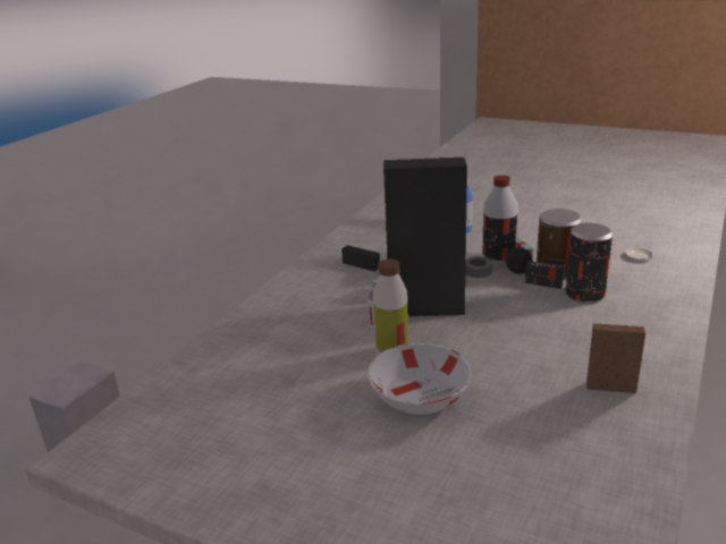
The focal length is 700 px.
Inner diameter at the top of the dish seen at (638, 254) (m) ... 0.05
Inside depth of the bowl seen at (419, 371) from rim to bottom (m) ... 0.03
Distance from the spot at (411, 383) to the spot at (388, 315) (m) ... 0.10
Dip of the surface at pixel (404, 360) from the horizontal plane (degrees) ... 54
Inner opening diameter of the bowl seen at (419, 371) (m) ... 0.13
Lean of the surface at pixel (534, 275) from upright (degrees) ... 0
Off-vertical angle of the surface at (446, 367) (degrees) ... 39
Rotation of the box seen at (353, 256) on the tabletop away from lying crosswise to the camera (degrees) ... 34
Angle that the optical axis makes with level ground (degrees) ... 27
